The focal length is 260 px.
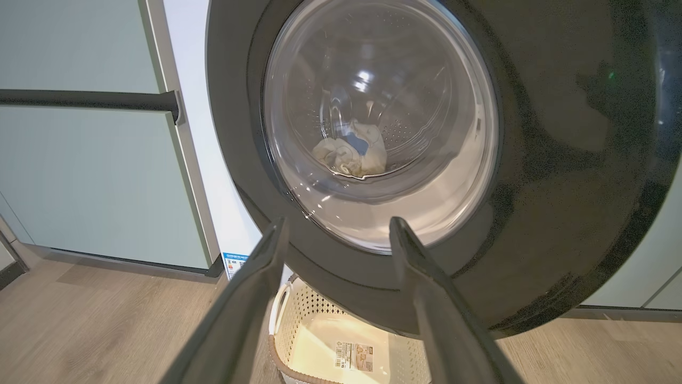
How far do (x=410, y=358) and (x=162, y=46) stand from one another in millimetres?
710

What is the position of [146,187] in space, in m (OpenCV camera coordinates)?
(-0.381, 0.005, 0.510)

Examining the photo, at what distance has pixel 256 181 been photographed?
41.8 centimetres

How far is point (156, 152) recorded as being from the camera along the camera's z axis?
464mm

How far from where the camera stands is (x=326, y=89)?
403 mm

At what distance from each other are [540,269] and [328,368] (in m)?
0.486

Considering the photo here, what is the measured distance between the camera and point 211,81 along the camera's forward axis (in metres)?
0.349

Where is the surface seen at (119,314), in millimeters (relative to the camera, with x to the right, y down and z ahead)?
(-551, 325, 631)

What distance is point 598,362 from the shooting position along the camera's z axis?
54.5 centimetres

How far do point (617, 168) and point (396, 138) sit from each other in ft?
0.982

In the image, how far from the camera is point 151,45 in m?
0.367

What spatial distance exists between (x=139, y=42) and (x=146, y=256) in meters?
0.499

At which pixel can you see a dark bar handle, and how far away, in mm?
(91, 99), 429 mm

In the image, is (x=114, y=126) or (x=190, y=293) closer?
(x=114, y=126)

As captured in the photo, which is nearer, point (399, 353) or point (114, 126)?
point (114, 126)

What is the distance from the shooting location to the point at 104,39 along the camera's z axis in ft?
1.199

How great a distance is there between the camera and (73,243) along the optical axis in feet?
2.100

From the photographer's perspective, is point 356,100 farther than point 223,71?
Yes
